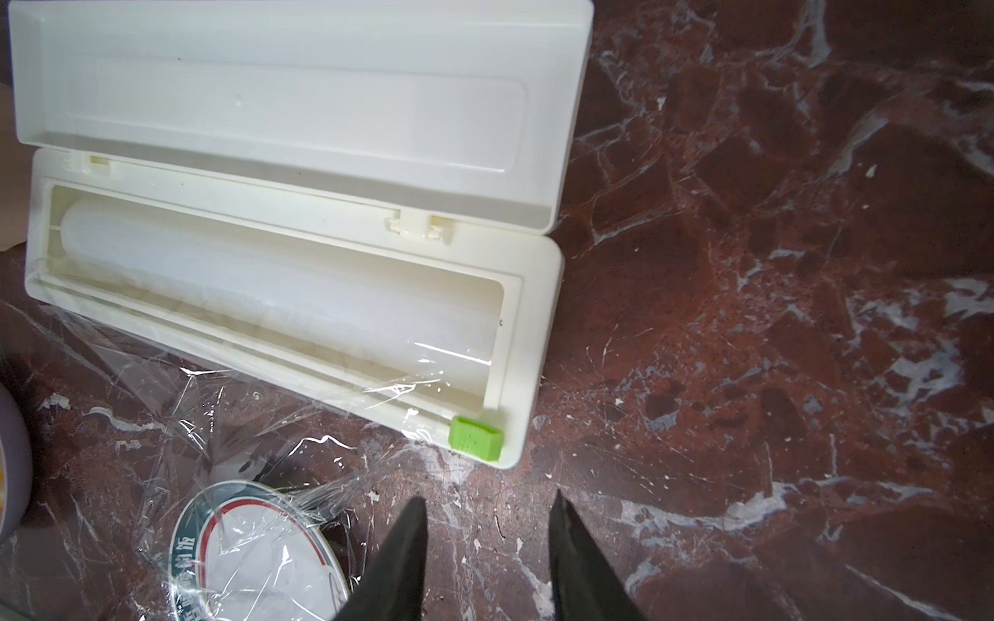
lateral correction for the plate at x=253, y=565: left
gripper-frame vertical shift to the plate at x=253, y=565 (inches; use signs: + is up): -8
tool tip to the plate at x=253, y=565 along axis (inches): 4
